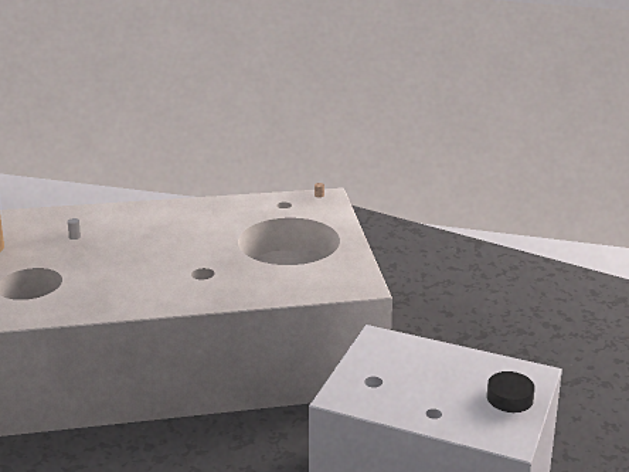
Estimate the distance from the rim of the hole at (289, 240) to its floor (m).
0.020 m

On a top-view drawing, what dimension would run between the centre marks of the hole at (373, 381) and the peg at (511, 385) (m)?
0.053 m

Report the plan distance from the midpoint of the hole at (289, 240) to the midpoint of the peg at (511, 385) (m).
0.165 m

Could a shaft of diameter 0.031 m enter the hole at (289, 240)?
yes

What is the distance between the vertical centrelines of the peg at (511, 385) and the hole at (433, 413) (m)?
0.032 m

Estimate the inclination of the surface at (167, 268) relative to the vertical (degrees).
90°

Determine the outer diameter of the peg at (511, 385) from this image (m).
0.018 m

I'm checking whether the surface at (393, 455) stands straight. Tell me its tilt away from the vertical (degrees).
0°

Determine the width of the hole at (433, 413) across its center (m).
0.006 m

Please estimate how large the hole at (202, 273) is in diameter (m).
0.011 m

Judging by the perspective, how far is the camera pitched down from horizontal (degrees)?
27°

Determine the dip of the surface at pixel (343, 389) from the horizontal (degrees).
0°

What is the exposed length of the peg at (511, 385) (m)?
0.006 m

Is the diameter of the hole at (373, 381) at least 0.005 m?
yes

